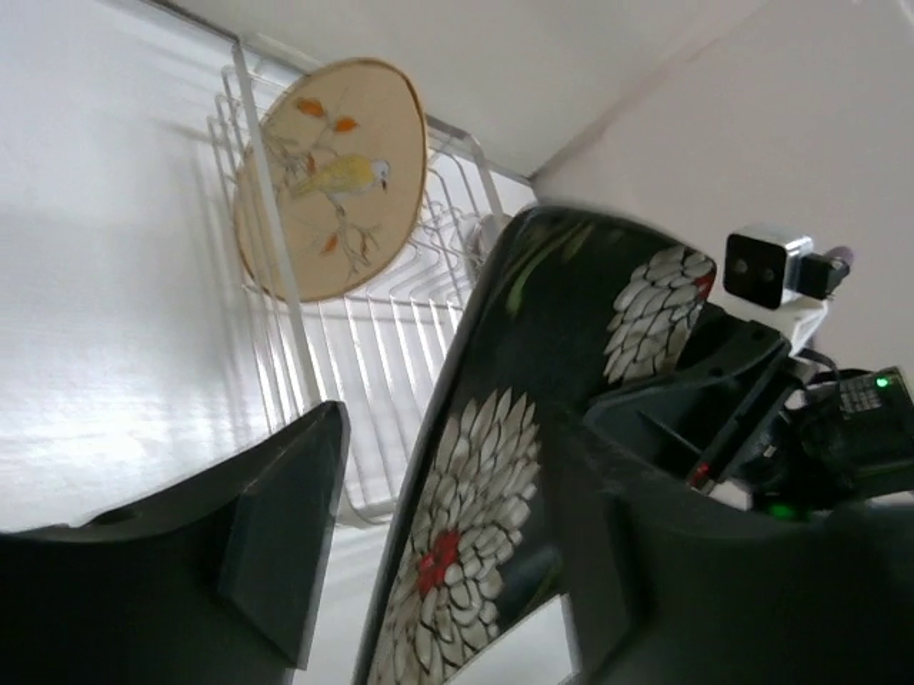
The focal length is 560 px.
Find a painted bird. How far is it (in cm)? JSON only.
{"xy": [350, 174], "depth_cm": 44.5}
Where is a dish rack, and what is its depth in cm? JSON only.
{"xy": [366, 348], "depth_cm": 55.6}
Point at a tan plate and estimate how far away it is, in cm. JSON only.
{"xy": [344, 134], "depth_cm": 44.6}
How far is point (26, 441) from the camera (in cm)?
32.4
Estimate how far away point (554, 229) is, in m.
0.156
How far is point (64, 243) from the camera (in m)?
0.381
